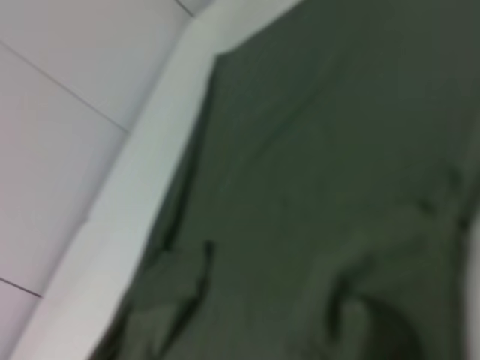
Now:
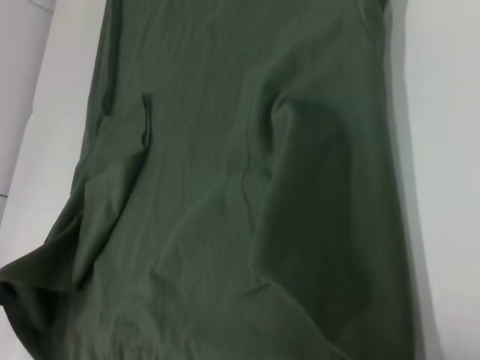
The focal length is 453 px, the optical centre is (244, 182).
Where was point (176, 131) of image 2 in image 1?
[234, 288]
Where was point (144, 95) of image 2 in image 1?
[206, 241]
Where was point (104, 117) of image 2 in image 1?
[161, 251]
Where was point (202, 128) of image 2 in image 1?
[263, 293]
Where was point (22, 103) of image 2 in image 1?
[79, 211]
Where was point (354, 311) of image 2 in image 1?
out of view
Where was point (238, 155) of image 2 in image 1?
[300, 336]
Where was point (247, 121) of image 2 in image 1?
[314, 303]
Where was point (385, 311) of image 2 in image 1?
out of view
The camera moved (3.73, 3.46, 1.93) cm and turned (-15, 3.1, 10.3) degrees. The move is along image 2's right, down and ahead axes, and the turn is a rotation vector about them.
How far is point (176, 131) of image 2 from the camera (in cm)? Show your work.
In image 1: (234, 288)
Lens distortion: small
Corrected for the turn = (234, 288) rotated by (15, -3.1, -10.3) degrees = (218, 170)
Parallax in x = 218 - 176 = 42 px
Pixels from centre = 218 - 244 = -26 px
Depth = (focal length · move right - pixels from centre · move ahead) / parallax = (453 · 3.73 - (-26) · 1.93) / 42 = (1689.69 - (-50.18)) / 42 = 1739.87 / 42 = 41.4 cm
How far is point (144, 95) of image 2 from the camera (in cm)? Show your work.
In image 1: (206, 241)
Lens distortion: small
Corrected for the turn = (206, 241) rotated by (15, -3.1, -10.3) degrees = (182, 130)
Parallax in x = 182 - 144 = 38 px
Pixels from centre = 182 - 244 = -62 px
Depth = (focal length · move right - pixels from centre · move ahead) / parallax = (453 · 3.73 - (-62) · 1.93) / 38 = (1689.69 - (-119.66)) / 38 = 1809.35 / 38 = 47.6 cm
